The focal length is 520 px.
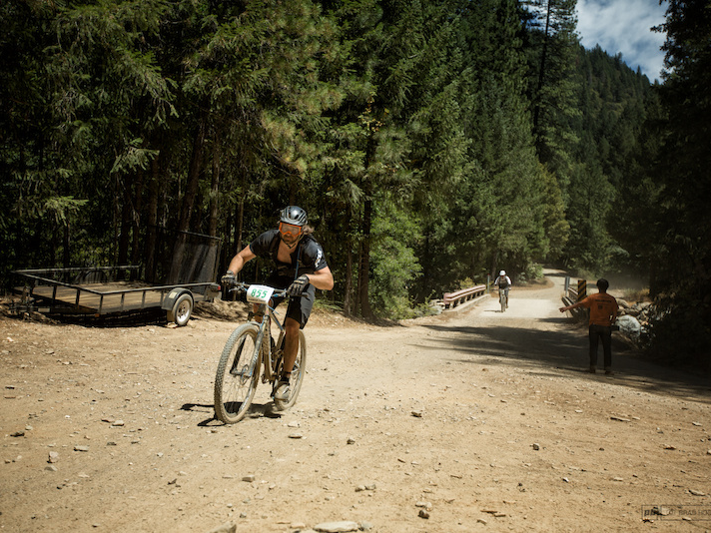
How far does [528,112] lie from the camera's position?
63.3 m

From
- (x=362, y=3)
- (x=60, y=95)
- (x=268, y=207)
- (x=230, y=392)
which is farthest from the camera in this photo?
(x=268, y=207)

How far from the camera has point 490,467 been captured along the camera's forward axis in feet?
15.4

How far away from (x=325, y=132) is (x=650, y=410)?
43.9 feet

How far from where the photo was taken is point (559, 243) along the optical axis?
2949 inches

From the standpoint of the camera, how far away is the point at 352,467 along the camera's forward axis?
4.49m

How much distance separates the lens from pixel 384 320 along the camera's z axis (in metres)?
21.7

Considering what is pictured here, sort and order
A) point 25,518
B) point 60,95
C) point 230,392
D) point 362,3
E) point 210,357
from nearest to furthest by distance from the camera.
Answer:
1. point 25,518
2. point 230,392
3. point 210,357
4. point 60,95
5. point 362,3

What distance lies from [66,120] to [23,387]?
840 centimetres

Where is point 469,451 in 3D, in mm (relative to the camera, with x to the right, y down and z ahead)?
(1122, 1819, 5085)

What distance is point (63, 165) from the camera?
13.4 meters

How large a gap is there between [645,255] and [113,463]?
4295cm

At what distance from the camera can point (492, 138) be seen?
45.5 m

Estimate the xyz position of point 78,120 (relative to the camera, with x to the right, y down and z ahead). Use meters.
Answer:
(-6.86, -3.62, 12.73)

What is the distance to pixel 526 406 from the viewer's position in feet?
24.0

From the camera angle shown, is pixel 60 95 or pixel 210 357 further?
pixel 60 95

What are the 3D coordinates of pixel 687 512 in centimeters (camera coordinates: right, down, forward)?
(253, 187, 396)

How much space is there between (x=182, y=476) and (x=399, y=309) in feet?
74.7

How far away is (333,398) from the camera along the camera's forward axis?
6974 mm

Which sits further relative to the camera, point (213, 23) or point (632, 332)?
point (632, 332)

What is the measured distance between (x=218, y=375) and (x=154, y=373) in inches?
134

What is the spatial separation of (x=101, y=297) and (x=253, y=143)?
6.95 metres
